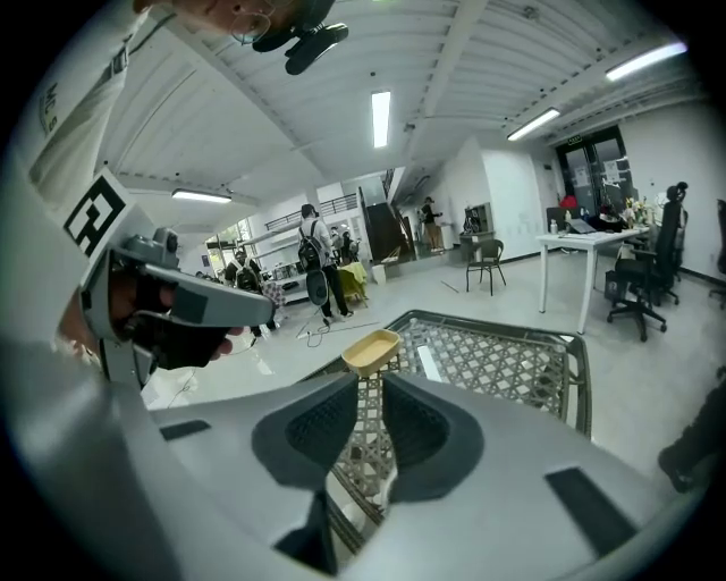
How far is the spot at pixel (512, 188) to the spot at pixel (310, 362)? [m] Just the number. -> 4.62
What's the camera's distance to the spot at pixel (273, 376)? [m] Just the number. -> 1.49
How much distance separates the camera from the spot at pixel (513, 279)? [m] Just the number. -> 2.21
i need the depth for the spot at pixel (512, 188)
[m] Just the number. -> 2.59
